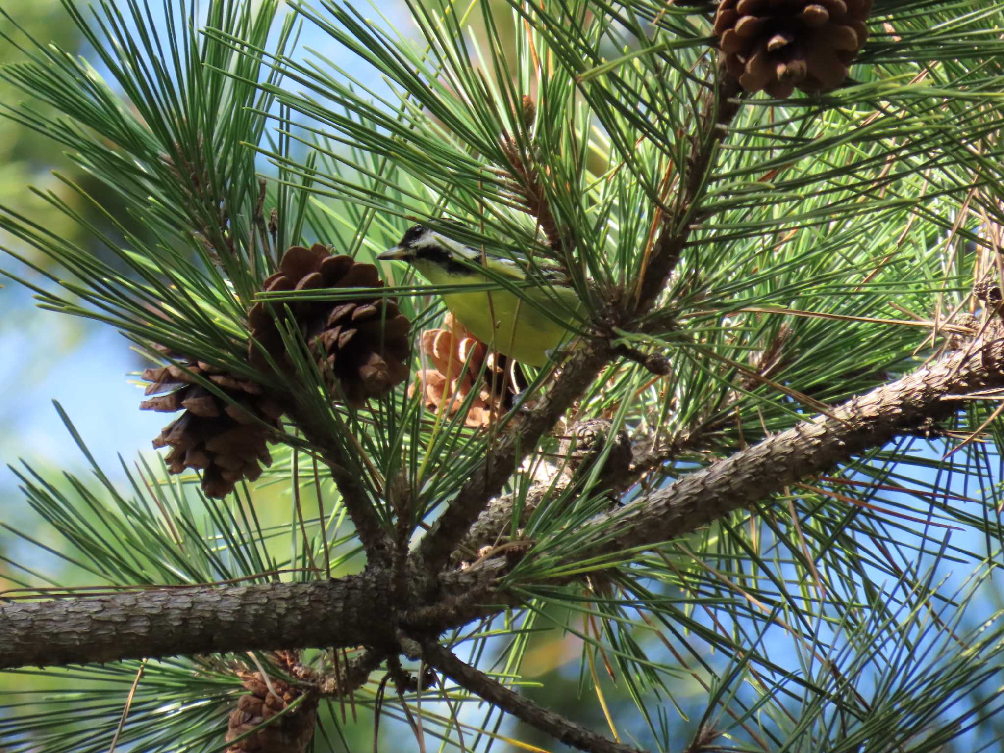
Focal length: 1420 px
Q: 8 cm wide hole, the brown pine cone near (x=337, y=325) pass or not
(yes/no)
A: yes
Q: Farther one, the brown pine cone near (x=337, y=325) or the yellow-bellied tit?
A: the yellow-bellied tit
